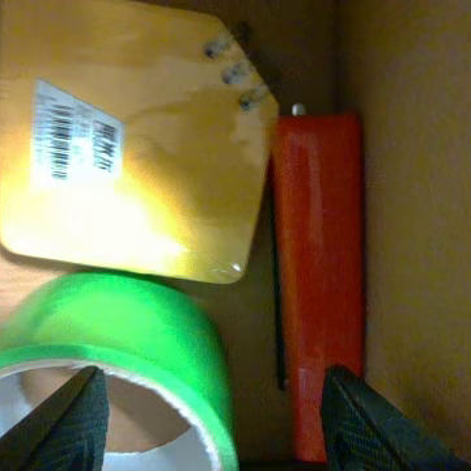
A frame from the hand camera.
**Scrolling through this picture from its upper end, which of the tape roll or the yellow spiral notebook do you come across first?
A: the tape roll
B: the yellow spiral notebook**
B

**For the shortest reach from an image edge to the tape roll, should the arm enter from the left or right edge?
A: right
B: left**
B

